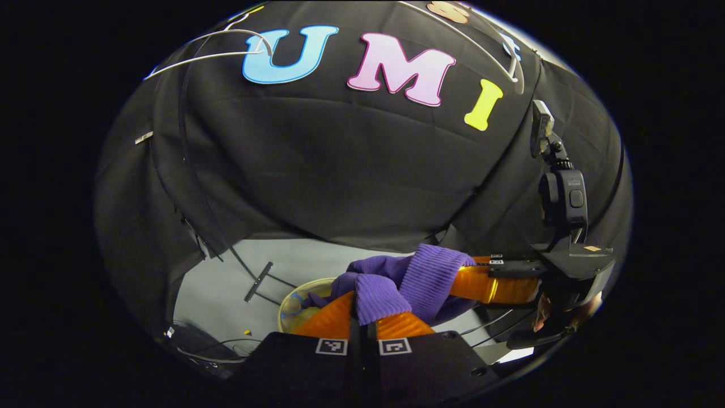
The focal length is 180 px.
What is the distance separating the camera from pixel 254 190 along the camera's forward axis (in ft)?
2.411

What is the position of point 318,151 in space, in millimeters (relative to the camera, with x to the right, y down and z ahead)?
(-166, -243, 643)

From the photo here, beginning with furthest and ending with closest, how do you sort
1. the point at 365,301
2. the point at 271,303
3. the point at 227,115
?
the point at 271,303 > the point at 227,115 > the point at 365,301

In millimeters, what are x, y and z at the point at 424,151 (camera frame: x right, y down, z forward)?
(256, -263, 682)

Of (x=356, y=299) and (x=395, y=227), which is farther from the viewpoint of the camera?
(x=395, y=227)

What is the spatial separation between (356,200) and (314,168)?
26.2 cm

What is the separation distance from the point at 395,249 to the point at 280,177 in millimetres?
836

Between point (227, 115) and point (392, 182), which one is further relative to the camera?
point (392, 182)

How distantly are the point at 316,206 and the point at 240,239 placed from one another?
0.623 m

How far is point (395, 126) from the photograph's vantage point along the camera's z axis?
1.960ft

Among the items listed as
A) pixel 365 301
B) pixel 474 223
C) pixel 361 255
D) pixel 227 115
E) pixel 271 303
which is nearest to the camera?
pixel 365 301

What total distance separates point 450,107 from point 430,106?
0.086 metres

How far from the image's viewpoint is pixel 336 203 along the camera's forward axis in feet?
2.752

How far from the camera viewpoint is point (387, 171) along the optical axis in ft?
2.431

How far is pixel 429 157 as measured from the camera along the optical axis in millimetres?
704

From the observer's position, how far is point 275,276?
874 mm

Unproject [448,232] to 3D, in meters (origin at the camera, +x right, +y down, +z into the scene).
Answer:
(0.554, 0.176, 1.065)

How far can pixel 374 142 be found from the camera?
63.9 centimetres

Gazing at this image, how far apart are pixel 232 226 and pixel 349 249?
0.744 meters

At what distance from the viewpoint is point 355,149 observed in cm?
65.4

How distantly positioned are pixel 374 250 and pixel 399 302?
1023 mm

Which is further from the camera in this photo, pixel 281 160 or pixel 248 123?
pixel 281 160

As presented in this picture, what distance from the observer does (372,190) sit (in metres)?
0.804
